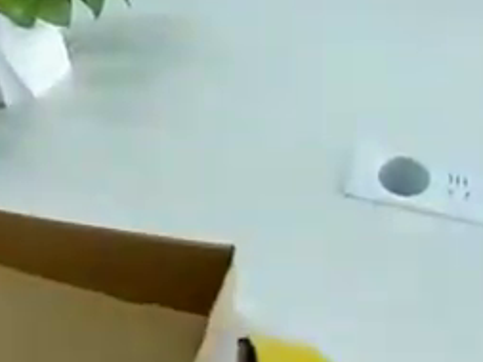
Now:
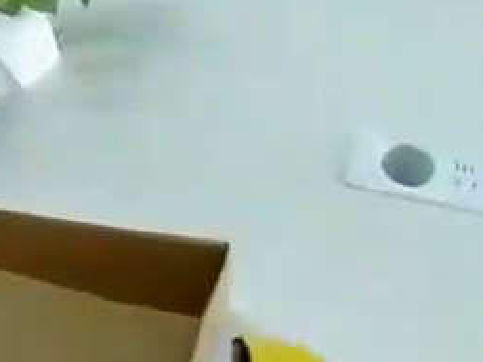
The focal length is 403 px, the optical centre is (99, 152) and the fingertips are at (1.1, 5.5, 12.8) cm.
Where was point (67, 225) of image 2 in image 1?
[78, 229]
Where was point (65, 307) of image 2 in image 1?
[79, 307]
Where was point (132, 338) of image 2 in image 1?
[143, 337]
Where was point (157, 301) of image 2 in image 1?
[168, 302]
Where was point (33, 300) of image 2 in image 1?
[47, 300]
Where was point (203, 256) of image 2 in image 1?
[208, 258]
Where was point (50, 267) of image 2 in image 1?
[65, 269]
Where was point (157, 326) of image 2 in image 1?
[168, 325]
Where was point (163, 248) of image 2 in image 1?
[169, 251]
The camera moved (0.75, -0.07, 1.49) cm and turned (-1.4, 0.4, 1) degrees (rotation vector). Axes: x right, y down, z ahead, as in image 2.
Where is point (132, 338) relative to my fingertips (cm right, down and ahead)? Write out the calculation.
Match in image 1: (143, 337)
Lens distortion: too large to triangulate
Depth by eye: about 18.1 cm
Right of the camera: about 1.6 cm
Down from the camera: about 9.1 cm
From the fingertips = (right, down, depth) - fingertips = (1.6, 9.1, 18.1) - (1.1, 5.5, 12.8) = (0.5, 3.6, 5.3) cm
Between the fingers? no
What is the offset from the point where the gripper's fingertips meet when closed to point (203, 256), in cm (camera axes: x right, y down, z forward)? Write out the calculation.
Match in image 1: (208, 258)
Lens distortion: too large to triangulate
Depth by eye: about 17.5 cm
Right of the camera: about 4.7 cm
Down from the camera: about 4.8 cm
From the fingertips = (right, down, depth) - fingertips = (4.7, 4.8, 17.5) - (1.1, 5.5, 12.8) = (3.6, -0.7, 4.7) cm
Between the fingers? no
